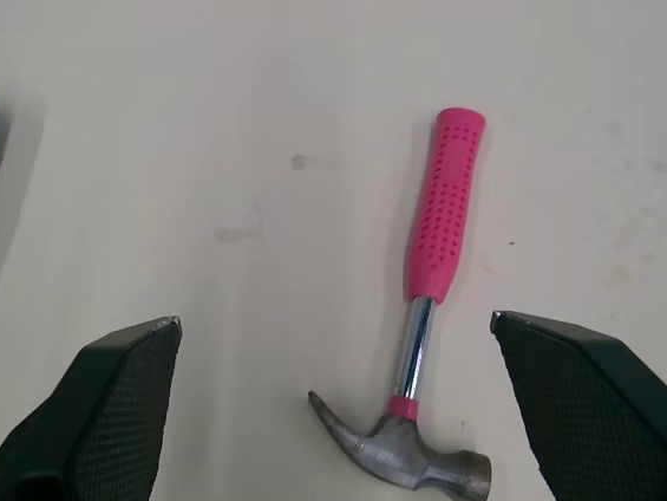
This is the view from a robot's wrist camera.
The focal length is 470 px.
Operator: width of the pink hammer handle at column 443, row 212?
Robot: The span of the pink hammer handle at column 443, row 212 from edge to edge is 0.022 metres.
